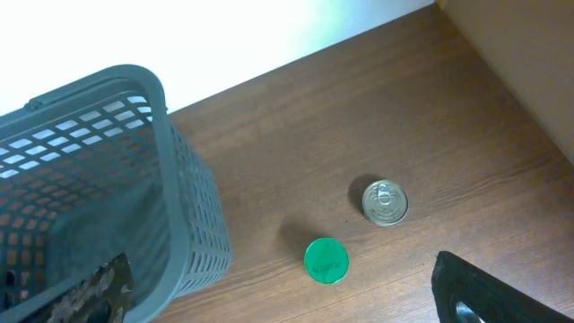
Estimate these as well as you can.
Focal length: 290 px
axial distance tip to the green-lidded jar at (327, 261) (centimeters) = 25.5
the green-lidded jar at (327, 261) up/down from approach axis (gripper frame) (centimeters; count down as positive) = 24.1
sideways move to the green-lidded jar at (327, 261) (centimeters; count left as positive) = -6.2
